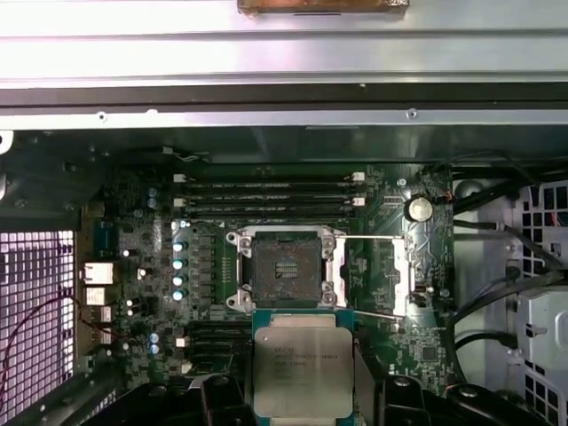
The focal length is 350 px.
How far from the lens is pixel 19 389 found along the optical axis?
0.701 feet

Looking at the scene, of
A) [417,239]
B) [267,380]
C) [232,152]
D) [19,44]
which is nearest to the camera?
[267,380]

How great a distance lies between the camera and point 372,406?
0.380ft

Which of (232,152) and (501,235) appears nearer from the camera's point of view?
(232,152)

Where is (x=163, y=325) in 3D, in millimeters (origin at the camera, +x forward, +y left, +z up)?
(303, 102, -94)

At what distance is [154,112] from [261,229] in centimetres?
16.2

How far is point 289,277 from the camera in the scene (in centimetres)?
29.8

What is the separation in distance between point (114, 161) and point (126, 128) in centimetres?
12.8

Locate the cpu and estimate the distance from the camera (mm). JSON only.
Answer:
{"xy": [302, 368], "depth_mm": 151}

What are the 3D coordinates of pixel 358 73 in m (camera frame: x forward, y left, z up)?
(0.319, -0.070, 0.130)

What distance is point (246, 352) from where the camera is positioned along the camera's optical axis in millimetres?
139

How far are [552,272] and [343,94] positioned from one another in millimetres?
193

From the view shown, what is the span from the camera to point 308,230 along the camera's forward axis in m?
0.300

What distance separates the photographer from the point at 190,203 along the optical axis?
0.972 ft

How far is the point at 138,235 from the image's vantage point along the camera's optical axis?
0.305 m

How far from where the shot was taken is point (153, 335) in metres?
0.298

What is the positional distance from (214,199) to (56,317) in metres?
0.145

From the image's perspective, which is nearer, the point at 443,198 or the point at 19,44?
the point at 443,198
